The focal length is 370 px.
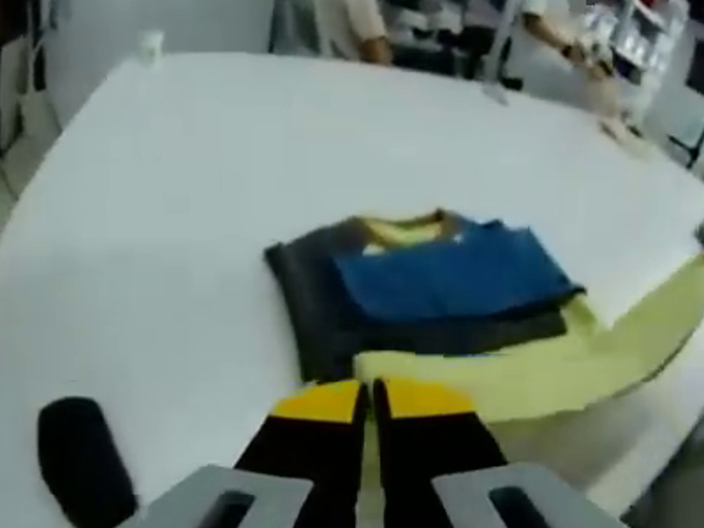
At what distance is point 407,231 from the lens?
243 millimetres

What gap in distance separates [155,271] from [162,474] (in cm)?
11.7

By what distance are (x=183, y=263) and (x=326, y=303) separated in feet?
0.29

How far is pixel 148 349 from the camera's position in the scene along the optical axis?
0.18 metres

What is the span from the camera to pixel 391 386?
0.354ft

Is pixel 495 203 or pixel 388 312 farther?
pixel 495 203

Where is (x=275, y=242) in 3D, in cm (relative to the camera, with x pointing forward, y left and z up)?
(22.4, 4.6, 1.3)

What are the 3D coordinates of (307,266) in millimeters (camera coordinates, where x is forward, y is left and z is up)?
(219, 26, -2)

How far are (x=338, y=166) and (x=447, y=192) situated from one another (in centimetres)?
8.1

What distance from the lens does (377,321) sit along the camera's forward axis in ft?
0.69

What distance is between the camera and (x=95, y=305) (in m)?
0.19

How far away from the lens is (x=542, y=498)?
5.5 cm

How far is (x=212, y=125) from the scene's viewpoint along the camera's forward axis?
0.828ft

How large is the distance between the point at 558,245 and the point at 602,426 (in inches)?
5.66

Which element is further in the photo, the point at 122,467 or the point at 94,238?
the point at 94,238

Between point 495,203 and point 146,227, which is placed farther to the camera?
point 495,203

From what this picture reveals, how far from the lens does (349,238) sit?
9.18 inches
